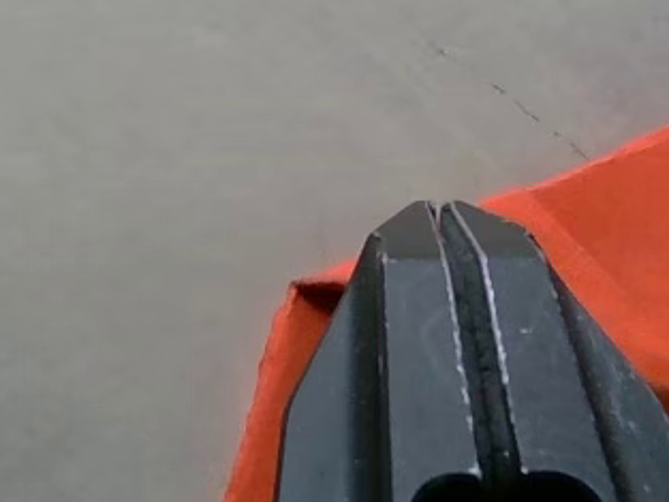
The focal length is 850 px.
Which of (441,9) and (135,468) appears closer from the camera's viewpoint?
(135,468)

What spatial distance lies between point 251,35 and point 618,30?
71 mm

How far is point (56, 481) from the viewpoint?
0.082m

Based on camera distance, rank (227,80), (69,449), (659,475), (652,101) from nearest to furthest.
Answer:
(659,475) < (69,449) < (227,80) < (652,101)

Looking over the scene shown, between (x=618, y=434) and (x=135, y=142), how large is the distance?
0.213 ft

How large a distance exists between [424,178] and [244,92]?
0.027 metres

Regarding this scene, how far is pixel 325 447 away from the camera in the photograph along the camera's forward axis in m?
0.065

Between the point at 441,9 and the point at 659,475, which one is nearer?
the point at 659,475

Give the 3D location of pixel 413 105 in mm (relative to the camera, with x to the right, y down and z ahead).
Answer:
(11, -21, 120)

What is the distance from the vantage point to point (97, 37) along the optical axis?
105mm

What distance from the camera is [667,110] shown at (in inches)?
5.49

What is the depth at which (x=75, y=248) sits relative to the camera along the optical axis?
0.093 meters

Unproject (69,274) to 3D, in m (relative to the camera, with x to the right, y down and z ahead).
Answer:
(-0.028, 0.002, 0.091)

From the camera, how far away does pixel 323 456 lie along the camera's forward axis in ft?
0.211

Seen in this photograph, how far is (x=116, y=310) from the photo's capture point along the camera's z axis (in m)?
0.091

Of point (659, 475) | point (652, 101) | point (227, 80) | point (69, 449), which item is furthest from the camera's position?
point (652, 101)

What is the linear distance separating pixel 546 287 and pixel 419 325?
0.45 inches

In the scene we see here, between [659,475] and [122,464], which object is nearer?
[659,475]

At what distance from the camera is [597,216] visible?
0.119m

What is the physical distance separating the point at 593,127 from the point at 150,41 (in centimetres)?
6.9

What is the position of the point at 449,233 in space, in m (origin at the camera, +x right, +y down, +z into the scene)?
(0.012, -0.002, 0.088)

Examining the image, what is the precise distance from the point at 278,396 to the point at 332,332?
19 millimetres

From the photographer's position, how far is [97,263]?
3.66 inches
